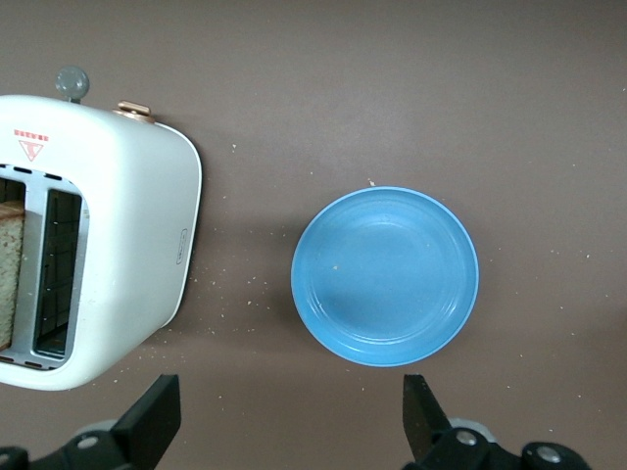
Q: distance between the spot at pixel column 408, row 139 and the spot at pixel column 277, row 201, in m? Number only. 0.156
how far away is the spot at pixel column 269, row 30 from the camera in this shot
[m] Number only. 0.393
How far off is the spot at pixel column 212, row 28 from whoever took this picture, in m? Number only. 0.395
What's the distance from my viewpoint to the spot at pixel column 194, row 352, in m? Number only. 0.455
Estimate depth: the spot at pixel column 59, row 338. [m] Number only. 0.315
